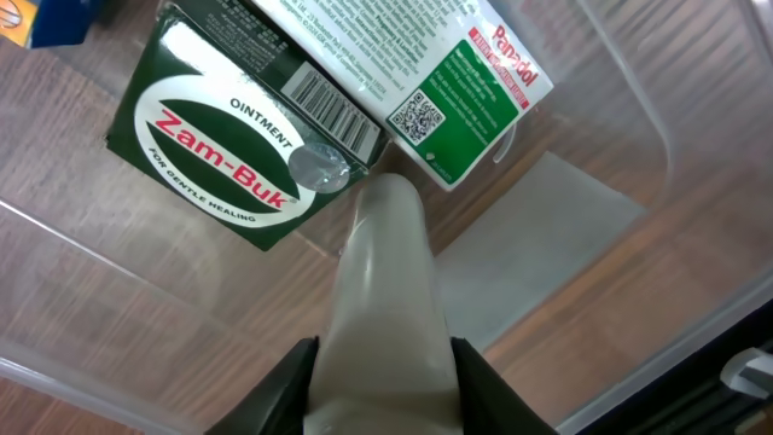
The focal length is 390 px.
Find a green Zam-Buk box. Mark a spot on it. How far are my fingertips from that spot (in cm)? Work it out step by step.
Where the fingertips would meet: pixel (384, 357), depth ~ 9.5 cm
Green Zam-Buk box: pixel (237, 126), depth ~ 11.3 cm
Ahead = object depth - fingertip depth = 11.3 - 9.5 = 1.8 cm
Right of the fingertips ~ -4.3 cm
Down from the fingertips ~ -6.0 cm
Straight-line distance = sqrt(ahead**2 + right**2 + down**2) = sqrt(1.8**2 + (-4.3)**2 + (-6.0)**2) = 7.6 cm
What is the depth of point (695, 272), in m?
0.210
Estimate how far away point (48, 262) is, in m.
0.171
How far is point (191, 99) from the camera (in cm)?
10.9
